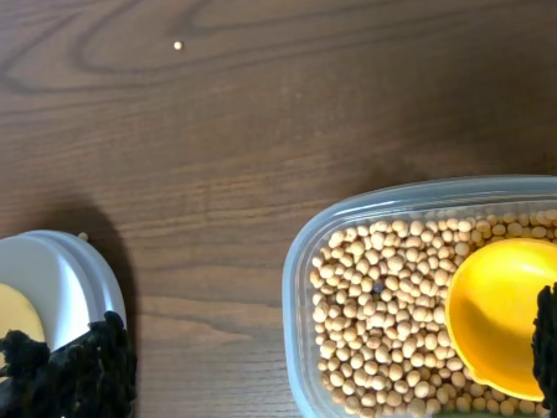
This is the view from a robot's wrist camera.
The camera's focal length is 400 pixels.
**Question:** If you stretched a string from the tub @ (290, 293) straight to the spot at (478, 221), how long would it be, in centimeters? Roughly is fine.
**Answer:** ~10 centimeters

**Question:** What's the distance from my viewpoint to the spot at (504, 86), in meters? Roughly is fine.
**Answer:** ~0.23 meters

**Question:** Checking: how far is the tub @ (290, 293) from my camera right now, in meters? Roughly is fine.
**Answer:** ~0.19 meters

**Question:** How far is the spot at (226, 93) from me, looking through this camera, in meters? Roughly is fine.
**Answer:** ~0.31 meters

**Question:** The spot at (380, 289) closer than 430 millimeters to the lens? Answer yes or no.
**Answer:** Yes

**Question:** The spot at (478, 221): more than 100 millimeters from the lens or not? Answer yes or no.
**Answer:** Yes

